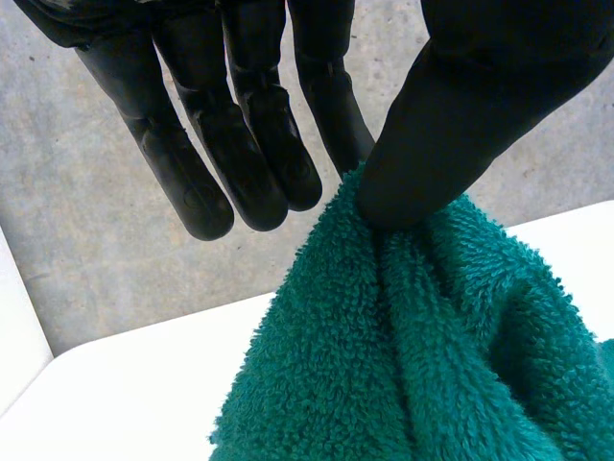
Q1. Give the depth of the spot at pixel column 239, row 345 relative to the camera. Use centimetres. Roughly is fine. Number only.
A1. 55

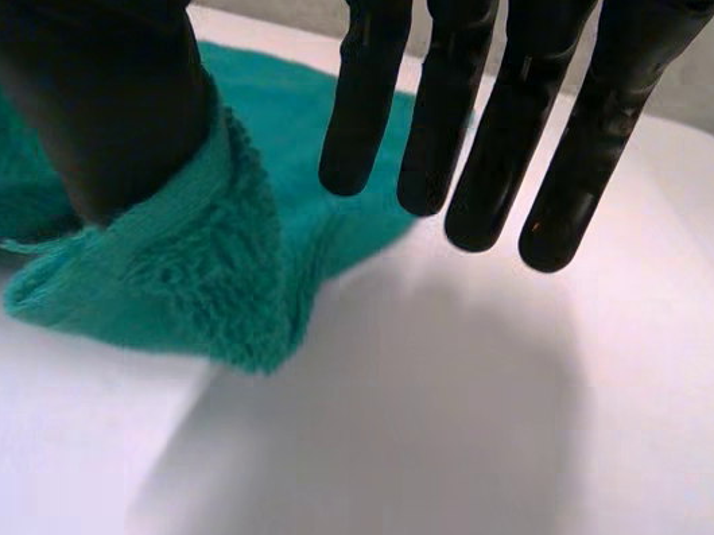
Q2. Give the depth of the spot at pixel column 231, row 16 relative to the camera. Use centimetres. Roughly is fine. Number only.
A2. 62

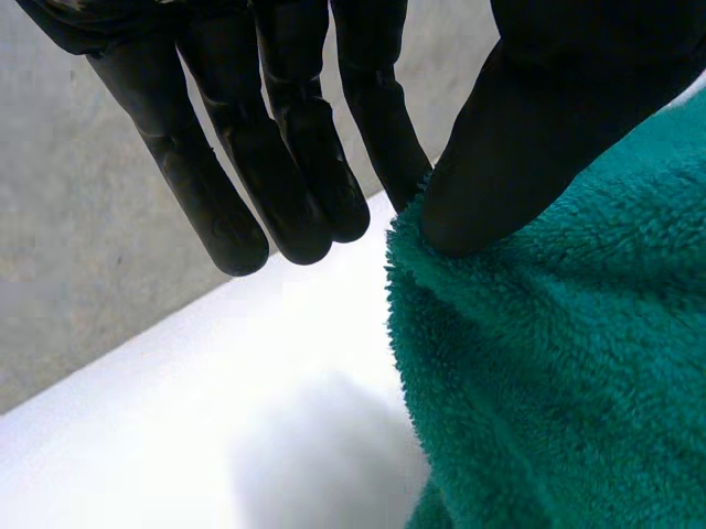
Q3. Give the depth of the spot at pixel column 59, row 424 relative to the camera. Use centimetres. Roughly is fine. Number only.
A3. 45

